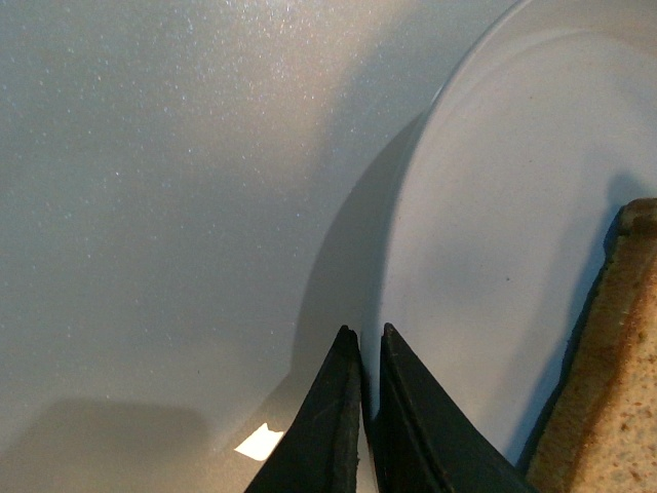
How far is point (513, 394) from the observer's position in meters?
0.12

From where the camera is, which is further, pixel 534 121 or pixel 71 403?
pixel 534 121

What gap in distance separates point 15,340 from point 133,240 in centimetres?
3.2

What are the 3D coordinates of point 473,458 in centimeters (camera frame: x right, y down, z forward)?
(2.2, 3.2, 6.2)

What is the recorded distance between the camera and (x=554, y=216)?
0.410 ft

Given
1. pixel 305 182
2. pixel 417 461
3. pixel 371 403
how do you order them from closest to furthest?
pixel 417 461 → pixel 371 403 → pixel 305 182

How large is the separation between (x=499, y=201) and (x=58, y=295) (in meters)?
0.12

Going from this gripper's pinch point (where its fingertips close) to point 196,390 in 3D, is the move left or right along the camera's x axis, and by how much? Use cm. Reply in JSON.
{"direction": "left", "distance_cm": 4.1}

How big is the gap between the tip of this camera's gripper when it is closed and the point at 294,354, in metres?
0.02

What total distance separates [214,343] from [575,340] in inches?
4.33

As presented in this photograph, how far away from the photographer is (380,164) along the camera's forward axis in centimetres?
10.8

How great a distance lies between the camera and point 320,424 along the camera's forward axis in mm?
68

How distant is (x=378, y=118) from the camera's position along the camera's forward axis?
0.358 feet

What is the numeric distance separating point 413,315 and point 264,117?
0.206ft

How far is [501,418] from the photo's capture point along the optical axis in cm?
11.6

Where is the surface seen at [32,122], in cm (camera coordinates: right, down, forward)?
(-6.3, -2.8, 8.7)

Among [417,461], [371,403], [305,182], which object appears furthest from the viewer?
[305,182]

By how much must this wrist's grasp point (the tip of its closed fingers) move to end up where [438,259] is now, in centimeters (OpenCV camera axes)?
(2.0, -1.9, 0.6)

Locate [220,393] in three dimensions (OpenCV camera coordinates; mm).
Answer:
(-27, 36, 103)

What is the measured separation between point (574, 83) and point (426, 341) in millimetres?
91

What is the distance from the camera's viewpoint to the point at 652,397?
4.41 inches

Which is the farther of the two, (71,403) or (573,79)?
(573,79)

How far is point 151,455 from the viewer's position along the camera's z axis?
0.10m

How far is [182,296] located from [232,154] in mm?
37

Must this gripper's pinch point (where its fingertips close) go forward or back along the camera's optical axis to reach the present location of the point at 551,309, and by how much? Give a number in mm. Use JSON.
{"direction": "forward", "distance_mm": 23}

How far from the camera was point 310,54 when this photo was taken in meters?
0.10
